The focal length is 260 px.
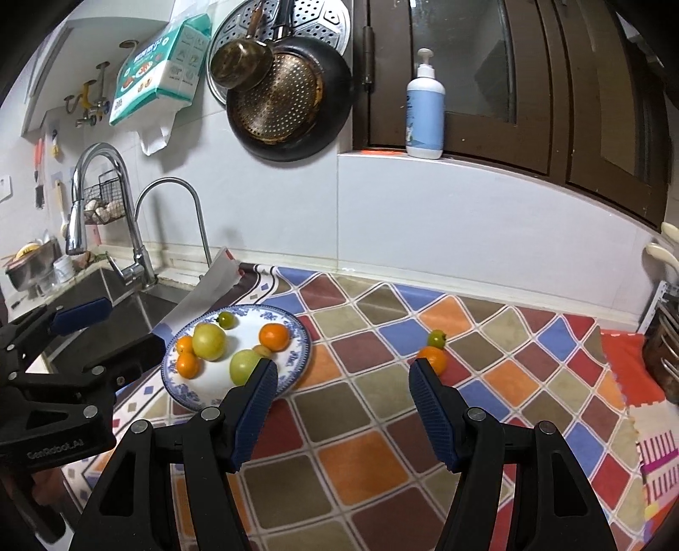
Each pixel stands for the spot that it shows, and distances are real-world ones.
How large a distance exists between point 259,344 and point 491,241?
14.53 inches

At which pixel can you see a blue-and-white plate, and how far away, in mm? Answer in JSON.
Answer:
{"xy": [297, 343], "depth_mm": 337}

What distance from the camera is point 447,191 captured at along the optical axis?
0.341m

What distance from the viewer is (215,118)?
37.1 centimetres

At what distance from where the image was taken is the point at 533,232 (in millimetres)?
323

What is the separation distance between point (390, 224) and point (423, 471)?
33.8cm

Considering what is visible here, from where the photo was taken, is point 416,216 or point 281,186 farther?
point 281,186

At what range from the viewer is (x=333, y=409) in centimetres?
26.1

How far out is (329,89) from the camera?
10.95 inches

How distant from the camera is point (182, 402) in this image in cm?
23.6

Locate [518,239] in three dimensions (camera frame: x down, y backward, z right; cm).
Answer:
(-8.2, -33.8, 27.4)

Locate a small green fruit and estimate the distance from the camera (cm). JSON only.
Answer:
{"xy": [436, 338], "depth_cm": 33.2}

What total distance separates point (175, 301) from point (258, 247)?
0.218 m

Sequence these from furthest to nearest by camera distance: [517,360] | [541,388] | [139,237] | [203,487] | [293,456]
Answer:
[139,237], [517,360], [541,388], [293,456], [203,487]

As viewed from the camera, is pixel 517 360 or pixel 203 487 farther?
pixel 517 360

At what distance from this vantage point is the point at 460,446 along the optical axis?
0.062m

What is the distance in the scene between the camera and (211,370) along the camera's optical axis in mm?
296

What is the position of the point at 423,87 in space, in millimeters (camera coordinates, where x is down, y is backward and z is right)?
(-289, -274, 114)

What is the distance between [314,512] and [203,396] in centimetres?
17.7
